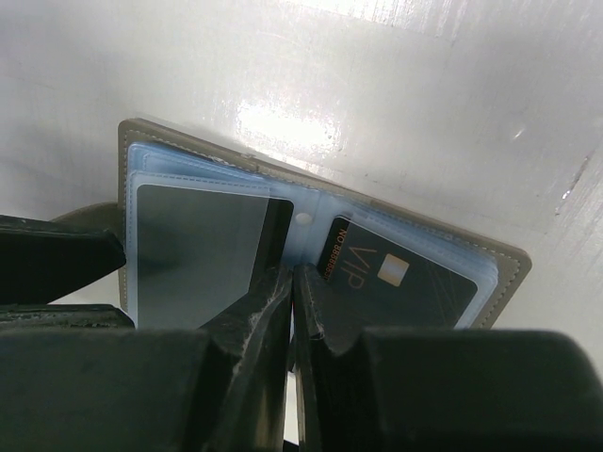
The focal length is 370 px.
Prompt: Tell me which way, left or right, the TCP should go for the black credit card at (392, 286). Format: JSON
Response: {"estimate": "right"}

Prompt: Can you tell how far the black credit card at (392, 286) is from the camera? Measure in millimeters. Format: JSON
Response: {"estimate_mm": 132}

